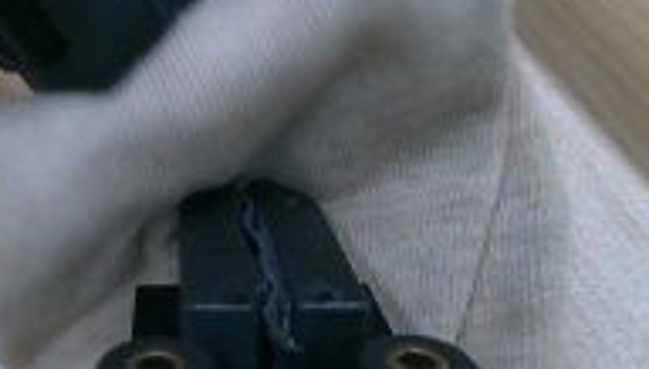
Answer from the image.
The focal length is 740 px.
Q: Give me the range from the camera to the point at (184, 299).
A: 64mm.
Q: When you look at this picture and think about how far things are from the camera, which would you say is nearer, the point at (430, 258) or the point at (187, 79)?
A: The point at (187, 79).
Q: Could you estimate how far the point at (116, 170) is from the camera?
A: 74mm.
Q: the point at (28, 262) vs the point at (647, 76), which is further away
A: The point at (647, 76).
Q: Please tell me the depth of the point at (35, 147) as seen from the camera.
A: 72mm.
